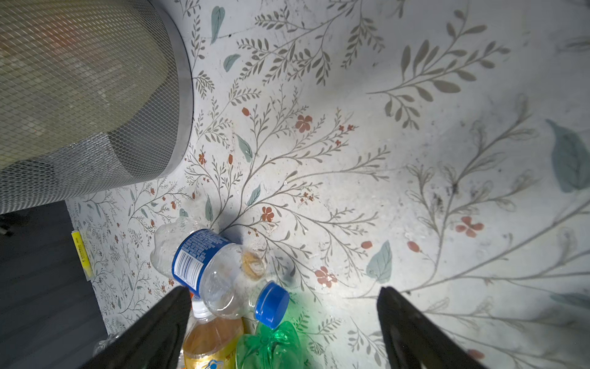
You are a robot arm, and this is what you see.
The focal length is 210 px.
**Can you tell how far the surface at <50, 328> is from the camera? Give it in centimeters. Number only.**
53.6

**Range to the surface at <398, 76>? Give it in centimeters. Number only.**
13.2

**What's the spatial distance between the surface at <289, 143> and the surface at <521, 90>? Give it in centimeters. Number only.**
14.0

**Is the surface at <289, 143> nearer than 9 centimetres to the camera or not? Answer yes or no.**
No

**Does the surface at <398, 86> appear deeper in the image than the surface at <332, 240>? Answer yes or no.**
No

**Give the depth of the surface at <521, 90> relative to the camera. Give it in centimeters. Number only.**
10.5

